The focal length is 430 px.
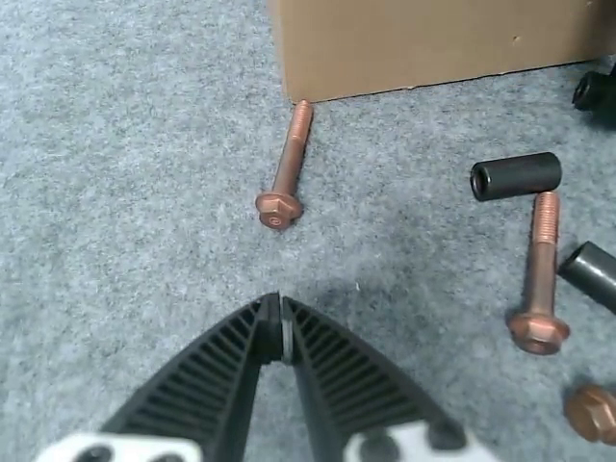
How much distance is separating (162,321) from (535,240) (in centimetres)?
16.3

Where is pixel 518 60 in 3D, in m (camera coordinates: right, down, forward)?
(0.114, -0.092, 0.234)

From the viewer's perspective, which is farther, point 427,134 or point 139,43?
point 139,43

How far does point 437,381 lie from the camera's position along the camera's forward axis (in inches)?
6.65

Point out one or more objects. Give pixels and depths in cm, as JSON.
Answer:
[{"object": "loose bolt", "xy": [287, 168], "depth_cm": 20.6}, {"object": "grey carpet", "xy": [115, 144], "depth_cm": 22.8}]

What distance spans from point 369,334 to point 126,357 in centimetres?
9.9

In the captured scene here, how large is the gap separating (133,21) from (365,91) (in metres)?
0.157

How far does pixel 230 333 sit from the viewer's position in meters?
0.112

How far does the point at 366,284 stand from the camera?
0.617 ft

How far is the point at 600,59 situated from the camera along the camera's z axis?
0.809ft

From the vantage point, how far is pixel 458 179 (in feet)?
0.693

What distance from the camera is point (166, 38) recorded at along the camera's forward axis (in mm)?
267

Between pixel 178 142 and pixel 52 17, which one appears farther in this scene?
pixel 52 17

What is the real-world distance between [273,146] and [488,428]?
0.157 meters

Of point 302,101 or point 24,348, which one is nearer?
point 24,348

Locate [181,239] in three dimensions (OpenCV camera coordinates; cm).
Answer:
(-5.8, 0.4, 20.1)

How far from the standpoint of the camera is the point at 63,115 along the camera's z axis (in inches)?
9.41

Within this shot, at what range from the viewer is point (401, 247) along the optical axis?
19.5 cm
